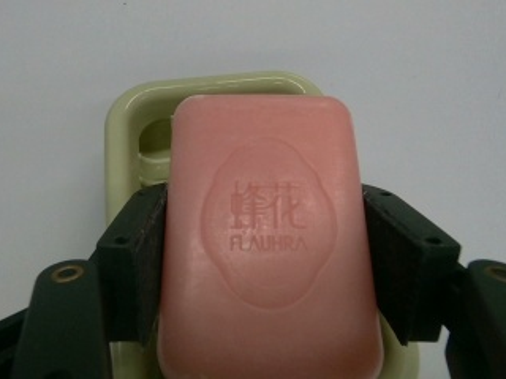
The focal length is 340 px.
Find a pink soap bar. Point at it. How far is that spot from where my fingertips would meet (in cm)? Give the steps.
Where the fingertips would meet: pixel (253, 212), depth ≈ 11.4 cm
Pink soap bar: pixel (269, 311), depth ≈ 7.4 cm
Forward = object depth - fingertip depth = 7.4 - 11.4 = -4.0 cm
Right of the fingertips ≈ 0.0 cm
Down from the fingertips ≈ 1.9 cm
Distance = √(forward² + right² + down²) = √((-4.0)² + 0.0² + 1.9²) = 4.4 cm
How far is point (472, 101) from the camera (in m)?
0.178
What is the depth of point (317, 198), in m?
0.082
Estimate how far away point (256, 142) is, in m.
0.086
